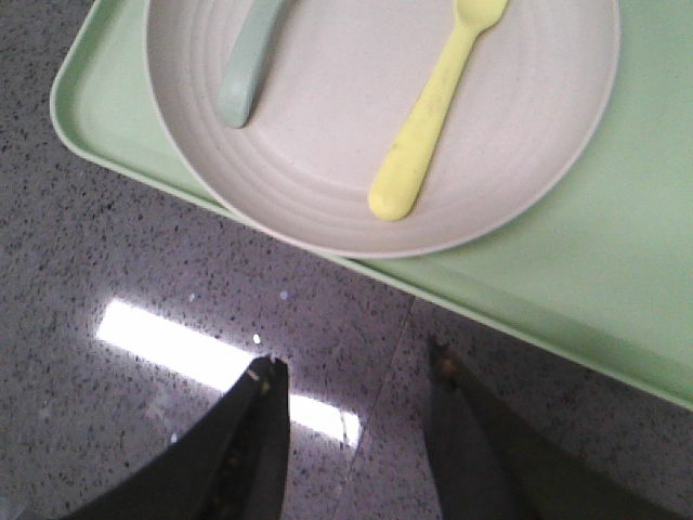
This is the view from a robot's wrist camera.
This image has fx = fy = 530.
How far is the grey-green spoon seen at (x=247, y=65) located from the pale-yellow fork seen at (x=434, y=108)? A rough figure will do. approximately 10 centimetres
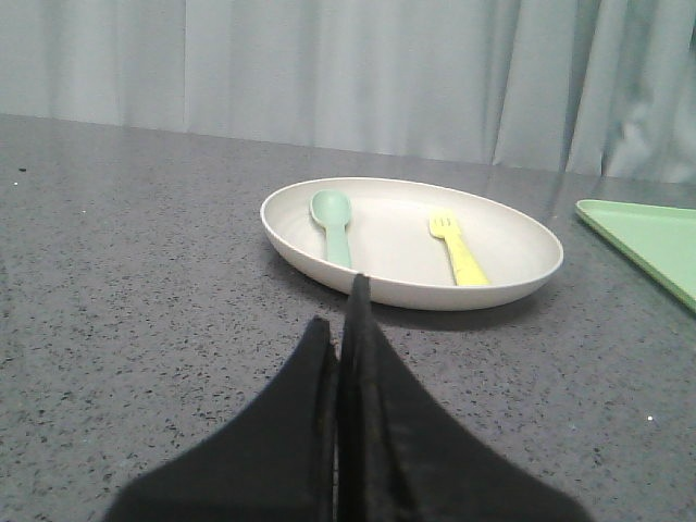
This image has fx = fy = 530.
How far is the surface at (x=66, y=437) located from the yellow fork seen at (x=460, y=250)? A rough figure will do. approximately 28 centimetres
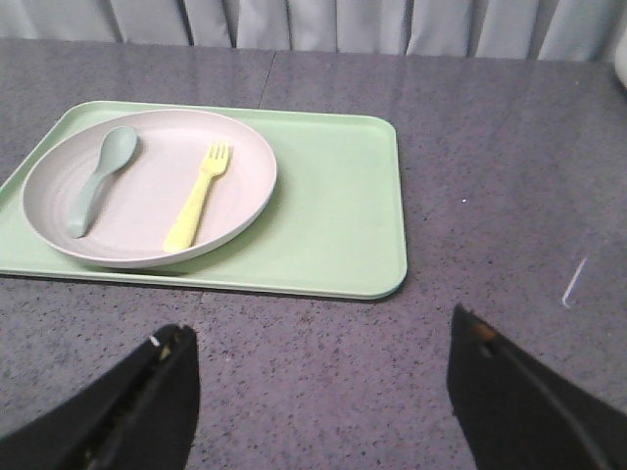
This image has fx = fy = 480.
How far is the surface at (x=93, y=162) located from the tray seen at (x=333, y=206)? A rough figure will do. approximately 25 centimetres
